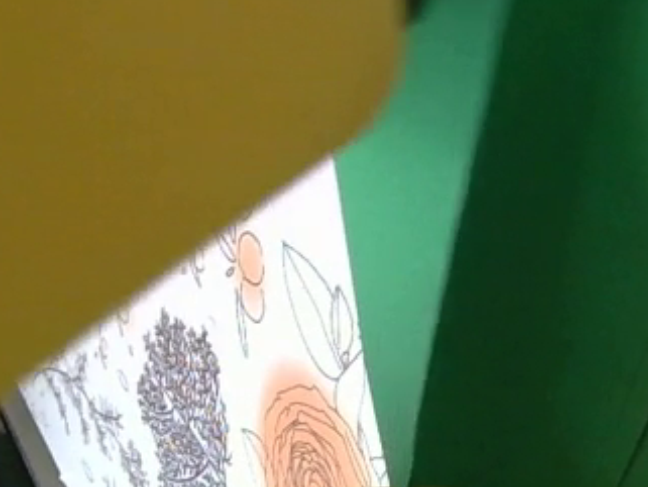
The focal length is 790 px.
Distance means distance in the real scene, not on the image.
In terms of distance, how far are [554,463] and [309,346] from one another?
0.058 metres

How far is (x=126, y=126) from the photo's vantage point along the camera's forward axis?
0.031m

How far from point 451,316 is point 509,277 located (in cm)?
1.0

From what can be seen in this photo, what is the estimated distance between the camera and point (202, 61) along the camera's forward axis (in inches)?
1.27

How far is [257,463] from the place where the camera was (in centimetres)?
16.2

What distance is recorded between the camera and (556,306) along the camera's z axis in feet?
0.279

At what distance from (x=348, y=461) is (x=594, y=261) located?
0.067 m

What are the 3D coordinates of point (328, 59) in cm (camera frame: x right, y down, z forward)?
(0.0, -0.8, 3.6)

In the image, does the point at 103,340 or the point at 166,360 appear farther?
the point at 103,340

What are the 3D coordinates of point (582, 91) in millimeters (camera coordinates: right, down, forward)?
(26, -15, 77)

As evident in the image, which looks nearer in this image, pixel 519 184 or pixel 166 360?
pixel 519 184

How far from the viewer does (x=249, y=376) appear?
160 millimetres

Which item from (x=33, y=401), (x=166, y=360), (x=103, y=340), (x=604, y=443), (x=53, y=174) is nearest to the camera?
(x=53, y=174)

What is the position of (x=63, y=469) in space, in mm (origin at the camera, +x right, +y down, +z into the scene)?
(-96, 84, 305)

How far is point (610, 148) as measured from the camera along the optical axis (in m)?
0.077

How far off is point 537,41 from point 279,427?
9.7cm

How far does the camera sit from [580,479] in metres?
0.087

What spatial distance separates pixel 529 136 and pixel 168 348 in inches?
5.29

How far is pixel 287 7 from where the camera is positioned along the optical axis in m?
0.034

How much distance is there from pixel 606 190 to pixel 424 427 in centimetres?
4.0

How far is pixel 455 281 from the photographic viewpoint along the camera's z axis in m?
0.094

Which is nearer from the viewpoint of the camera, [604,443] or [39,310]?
[39,310]

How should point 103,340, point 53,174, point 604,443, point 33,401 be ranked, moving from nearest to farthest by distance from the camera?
point 53,174, point 604,443, point 103,340, point 33,401
